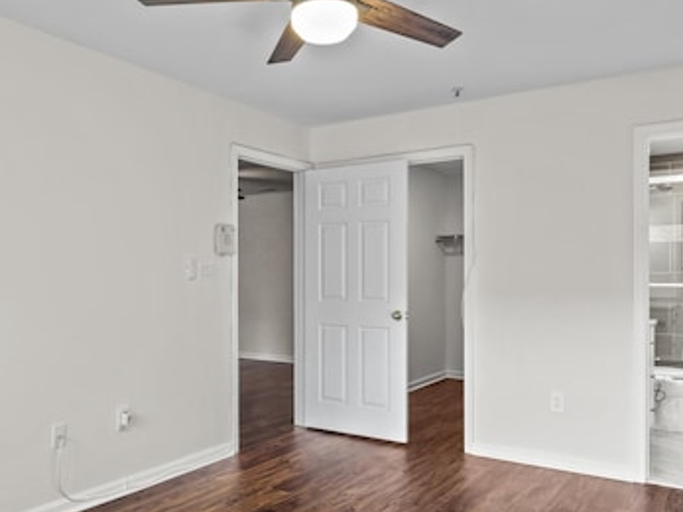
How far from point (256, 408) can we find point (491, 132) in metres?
3.11

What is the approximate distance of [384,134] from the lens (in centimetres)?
490

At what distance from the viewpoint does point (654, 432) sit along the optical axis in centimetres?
528

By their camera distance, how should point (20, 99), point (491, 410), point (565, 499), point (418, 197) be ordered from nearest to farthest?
1. point (20, 99)
2. point (565, 499)
3. point (491, 410)
4. point (418, 197)

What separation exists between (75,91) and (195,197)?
3.35 feet

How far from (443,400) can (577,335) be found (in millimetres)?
2310

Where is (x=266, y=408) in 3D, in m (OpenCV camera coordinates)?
(-0.70, 1.40, 5.71)

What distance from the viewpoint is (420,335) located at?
275 inches

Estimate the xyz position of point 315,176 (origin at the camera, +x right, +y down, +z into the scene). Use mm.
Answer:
(-220, -627, 5068)

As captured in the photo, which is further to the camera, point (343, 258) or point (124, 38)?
point (343, 258)

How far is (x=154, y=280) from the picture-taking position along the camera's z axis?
145 inches

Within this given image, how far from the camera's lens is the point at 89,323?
3.28 metres

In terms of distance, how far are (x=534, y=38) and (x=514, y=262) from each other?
4.98 ft

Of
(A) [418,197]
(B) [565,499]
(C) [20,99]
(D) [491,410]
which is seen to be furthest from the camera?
(A) [418,197]

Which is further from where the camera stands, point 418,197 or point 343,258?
point 418,197

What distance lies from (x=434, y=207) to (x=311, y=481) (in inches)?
164

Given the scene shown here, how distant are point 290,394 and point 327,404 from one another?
1372mm

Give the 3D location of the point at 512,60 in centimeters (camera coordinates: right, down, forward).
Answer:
(93, -108, 369)

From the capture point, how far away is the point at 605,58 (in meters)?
3.70

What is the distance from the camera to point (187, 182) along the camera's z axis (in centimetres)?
395

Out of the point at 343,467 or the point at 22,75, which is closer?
the point at 22,75

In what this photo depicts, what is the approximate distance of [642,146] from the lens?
399cm

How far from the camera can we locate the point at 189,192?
3.96 metres
